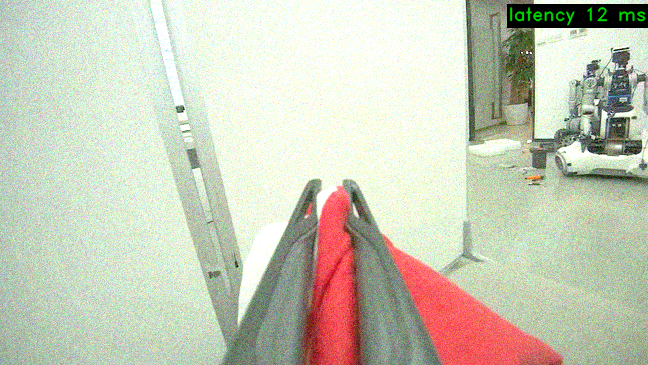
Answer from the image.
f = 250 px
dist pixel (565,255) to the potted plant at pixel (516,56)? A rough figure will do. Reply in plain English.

Around 3902 millimeters, point to point.

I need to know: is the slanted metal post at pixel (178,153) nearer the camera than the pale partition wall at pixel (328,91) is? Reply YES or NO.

YES

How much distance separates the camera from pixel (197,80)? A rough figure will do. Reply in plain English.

That's 489 millimeters.

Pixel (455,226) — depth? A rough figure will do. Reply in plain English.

I'd estimate 1060 millimeters.

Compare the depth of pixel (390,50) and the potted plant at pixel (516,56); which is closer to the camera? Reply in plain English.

The closer one is pixel (390,50).

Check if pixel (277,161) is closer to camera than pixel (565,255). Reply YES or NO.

YES

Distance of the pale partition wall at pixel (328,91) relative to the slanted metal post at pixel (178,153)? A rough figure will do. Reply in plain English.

Around 389 millimeters, point to point.

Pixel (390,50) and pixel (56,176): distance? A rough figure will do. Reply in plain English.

Roughly 836 millimeters.

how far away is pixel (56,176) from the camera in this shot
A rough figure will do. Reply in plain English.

387 millimeters or so.

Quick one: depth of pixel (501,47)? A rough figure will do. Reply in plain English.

Pixel (501,47) sits about 3843 millimeters away.

